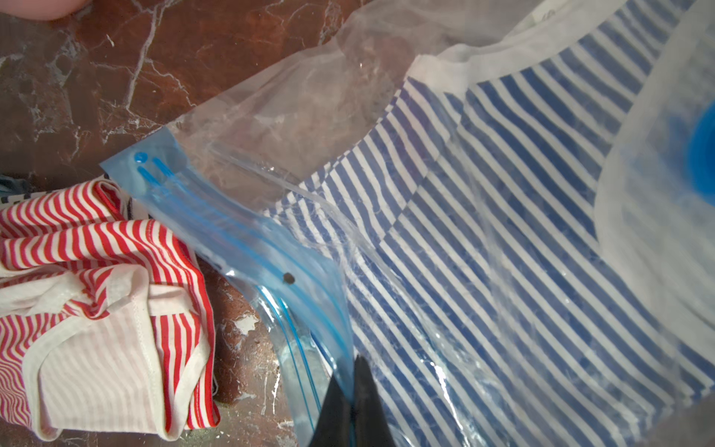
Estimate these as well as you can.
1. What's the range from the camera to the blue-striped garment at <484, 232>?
Along the camera's viewing axis, the blue-striped garment at <484, 232> is 14.7cm out.
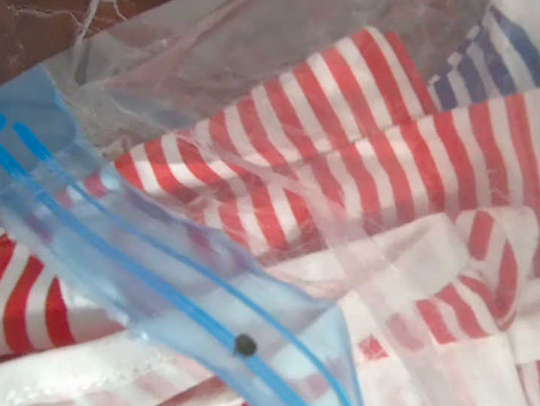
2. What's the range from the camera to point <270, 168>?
Along the camera's viewing axis, point <270, 168> is 17.4cm out.
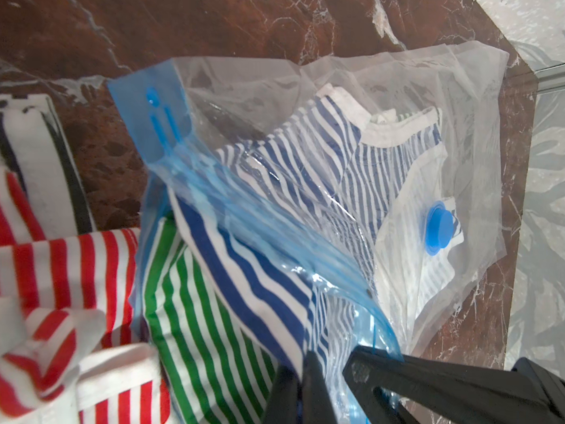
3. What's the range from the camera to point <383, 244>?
Along the camera's viewing axis, point <383, 244> is 24.7cm out.
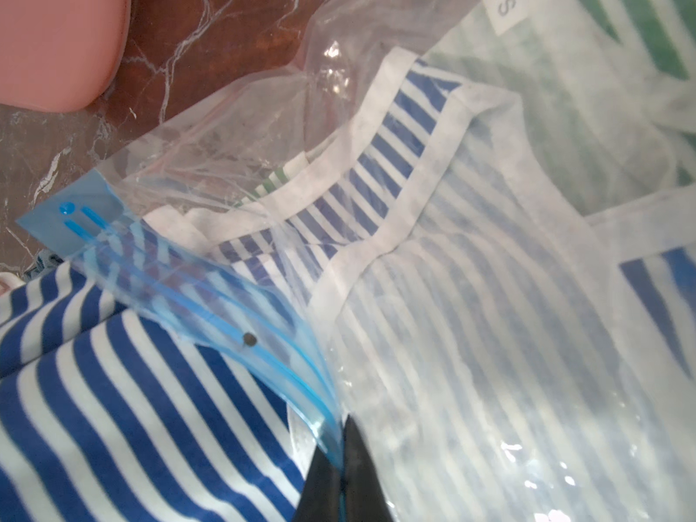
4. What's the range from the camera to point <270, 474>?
Along the camera's viewing axis, point <270, 474> is 12.6cm out.
